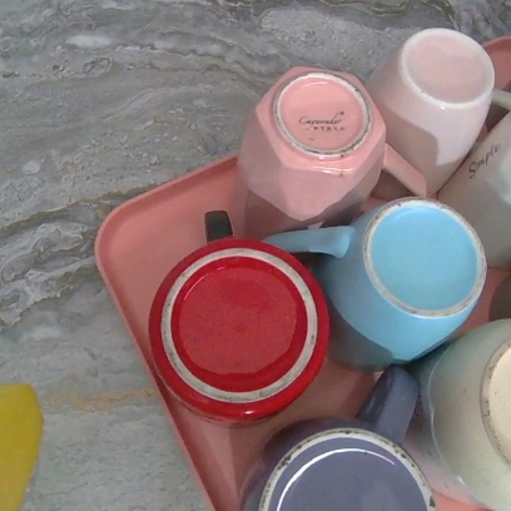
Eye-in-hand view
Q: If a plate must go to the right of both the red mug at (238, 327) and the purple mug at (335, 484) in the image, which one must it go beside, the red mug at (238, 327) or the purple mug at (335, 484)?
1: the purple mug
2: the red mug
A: 1
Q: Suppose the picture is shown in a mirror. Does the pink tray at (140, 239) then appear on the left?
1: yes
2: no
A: 2
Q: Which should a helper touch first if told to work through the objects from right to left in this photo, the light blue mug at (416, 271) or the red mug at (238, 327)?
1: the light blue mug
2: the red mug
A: 1
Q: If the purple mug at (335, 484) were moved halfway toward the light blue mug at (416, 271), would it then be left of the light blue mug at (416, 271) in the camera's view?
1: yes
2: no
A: 1
